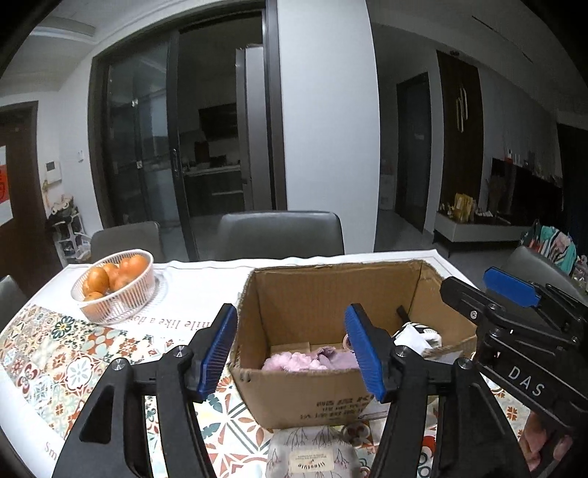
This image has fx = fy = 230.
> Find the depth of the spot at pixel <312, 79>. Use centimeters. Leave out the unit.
104.3
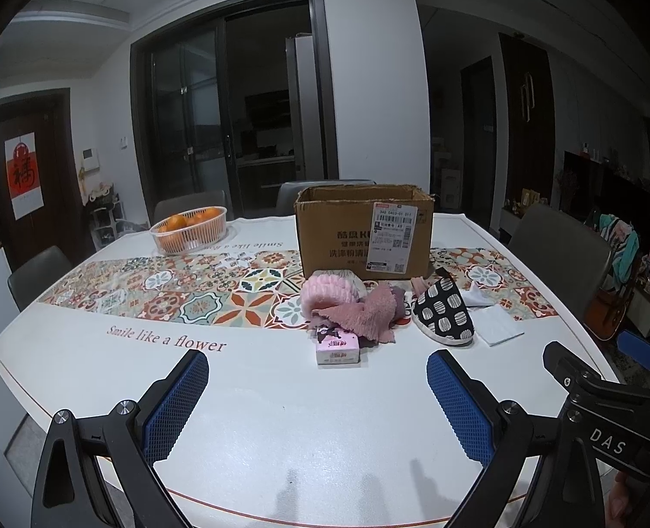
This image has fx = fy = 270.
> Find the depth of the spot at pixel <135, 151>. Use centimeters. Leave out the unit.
159.8
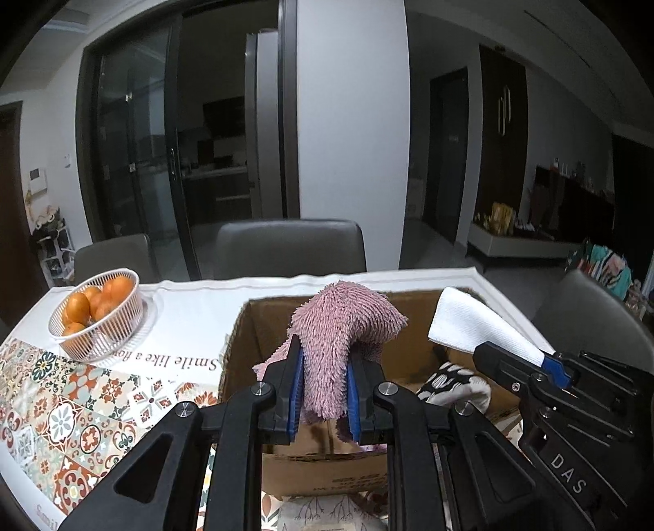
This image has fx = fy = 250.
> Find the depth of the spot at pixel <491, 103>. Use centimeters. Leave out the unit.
155.3
